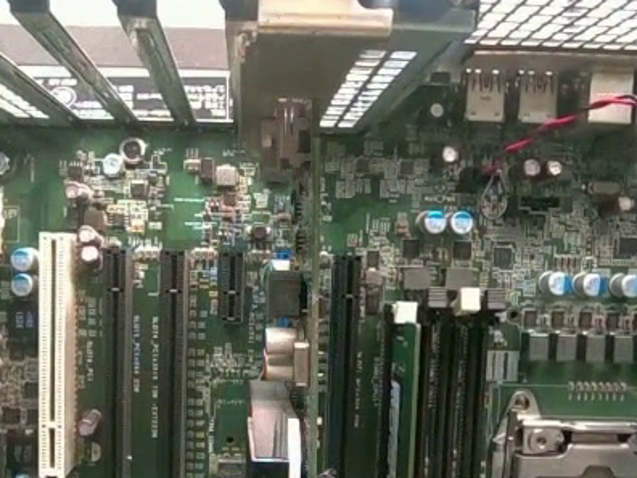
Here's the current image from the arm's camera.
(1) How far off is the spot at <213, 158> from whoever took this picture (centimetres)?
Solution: 22.9 centimetres
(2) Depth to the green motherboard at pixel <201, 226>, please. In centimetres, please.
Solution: 22.7 centimetres
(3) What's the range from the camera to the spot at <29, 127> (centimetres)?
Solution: 22.1 centimetres
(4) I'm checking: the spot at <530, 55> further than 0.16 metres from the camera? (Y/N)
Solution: Y
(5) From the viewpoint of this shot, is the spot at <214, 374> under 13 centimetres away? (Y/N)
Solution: N
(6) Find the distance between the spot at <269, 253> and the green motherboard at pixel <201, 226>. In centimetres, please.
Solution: 2.6 centimetres
